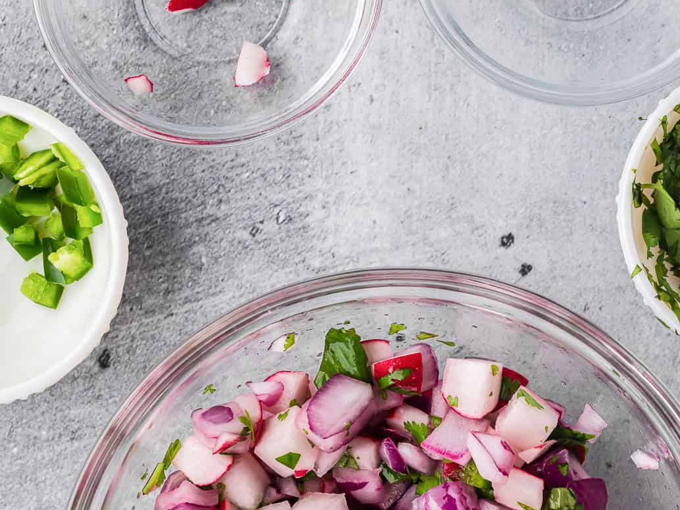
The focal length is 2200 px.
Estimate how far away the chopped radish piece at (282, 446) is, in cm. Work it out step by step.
Edge pixels: (272, 416), (297, 476)
Physical size ≈ 1.8 cm
Size in the image = √((297 - 272)² + (476 - 416)²) = 65 px
Depth = focal length × physical size / size in the image = 2200 × 1.8 / 65 = 60.9 cm
